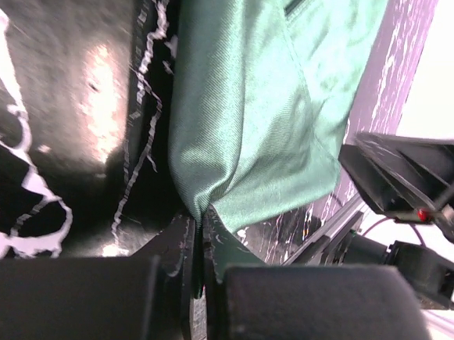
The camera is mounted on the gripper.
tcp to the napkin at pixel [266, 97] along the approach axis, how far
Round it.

Approx. 3 in.

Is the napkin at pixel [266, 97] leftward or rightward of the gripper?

Right.

